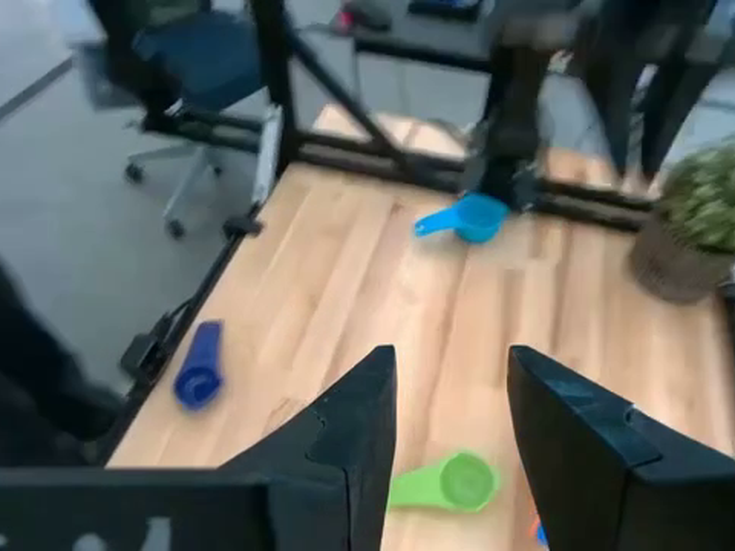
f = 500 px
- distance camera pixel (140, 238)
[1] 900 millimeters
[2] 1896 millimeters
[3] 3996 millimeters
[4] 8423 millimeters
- 2
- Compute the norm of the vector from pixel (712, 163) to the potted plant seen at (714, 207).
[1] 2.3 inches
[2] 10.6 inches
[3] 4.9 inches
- 1
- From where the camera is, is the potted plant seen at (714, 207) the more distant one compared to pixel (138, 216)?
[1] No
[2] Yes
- 1
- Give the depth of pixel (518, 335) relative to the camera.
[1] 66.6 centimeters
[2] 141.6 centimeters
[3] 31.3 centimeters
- 1
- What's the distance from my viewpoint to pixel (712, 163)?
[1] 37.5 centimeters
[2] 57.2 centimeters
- 2
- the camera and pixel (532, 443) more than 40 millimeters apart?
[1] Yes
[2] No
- 1
